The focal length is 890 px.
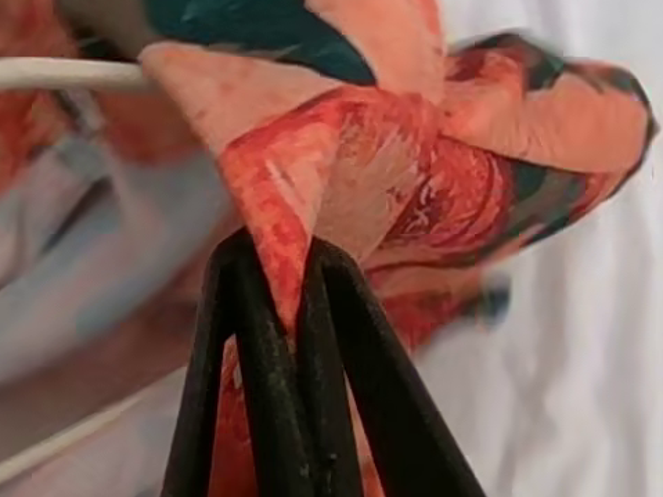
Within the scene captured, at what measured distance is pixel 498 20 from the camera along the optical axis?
1.516 feet

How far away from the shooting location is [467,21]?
1.498 ft

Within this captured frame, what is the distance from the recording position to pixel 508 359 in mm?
417

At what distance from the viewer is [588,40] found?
0.475 m

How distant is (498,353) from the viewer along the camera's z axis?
16.41 inches

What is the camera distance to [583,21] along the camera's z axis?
477 mm

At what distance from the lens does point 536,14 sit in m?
0.470

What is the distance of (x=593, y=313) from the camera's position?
43.7 centimetres
